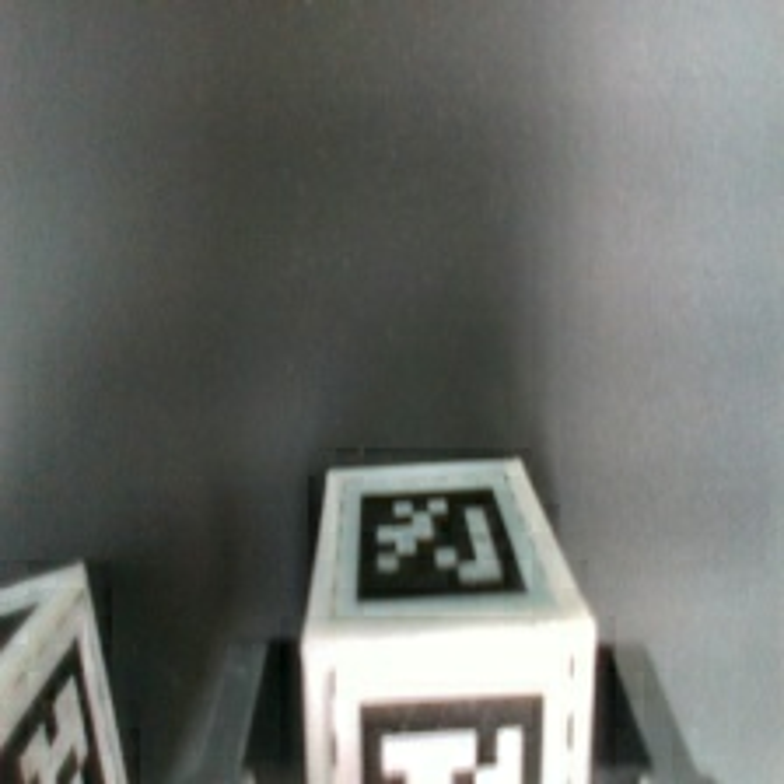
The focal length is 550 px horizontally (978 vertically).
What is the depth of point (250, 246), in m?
0.084
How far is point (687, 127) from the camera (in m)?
0.084
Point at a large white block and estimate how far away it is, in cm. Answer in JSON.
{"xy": [449, 638], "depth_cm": 5.7}
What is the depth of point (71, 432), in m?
0.087
